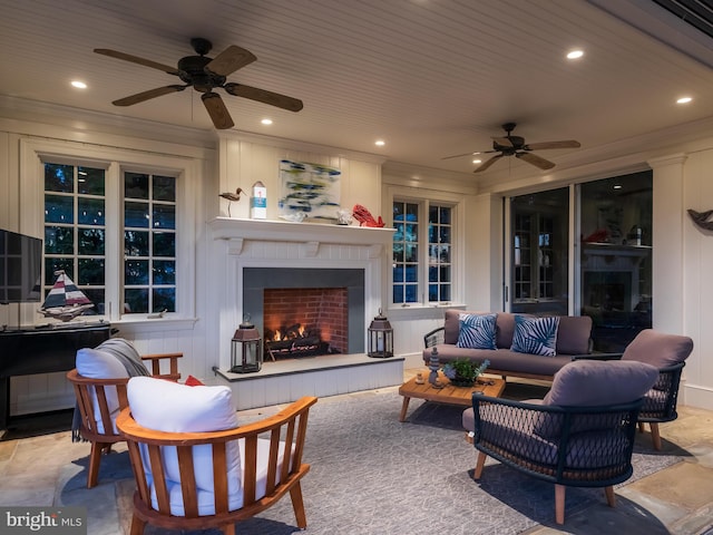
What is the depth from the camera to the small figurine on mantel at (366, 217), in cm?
531.2
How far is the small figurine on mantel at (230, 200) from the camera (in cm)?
442.6
